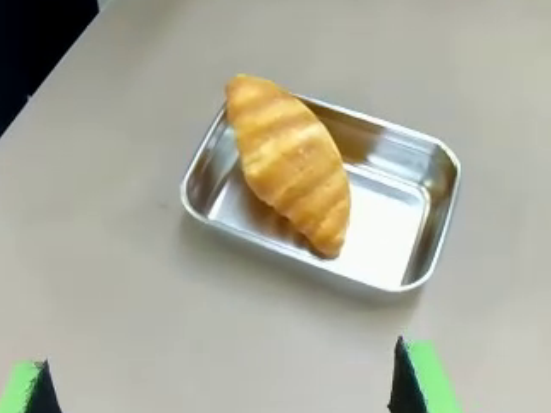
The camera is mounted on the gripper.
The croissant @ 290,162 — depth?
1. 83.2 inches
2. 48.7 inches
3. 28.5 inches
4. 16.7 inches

4

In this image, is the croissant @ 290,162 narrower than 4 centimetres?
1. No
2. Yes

1

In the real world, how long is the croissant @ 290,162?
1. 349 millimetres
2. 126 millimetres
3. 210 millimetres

2

